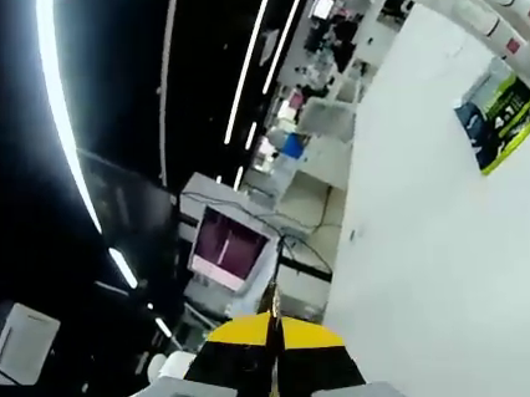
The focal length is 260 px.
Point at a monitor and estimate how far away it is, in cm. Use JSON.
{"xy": [229, 248], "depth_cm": 82.4}
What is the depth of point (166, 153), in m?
3.908
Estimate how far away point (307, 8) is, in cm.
453.9
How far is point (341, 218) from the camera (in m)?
3.040
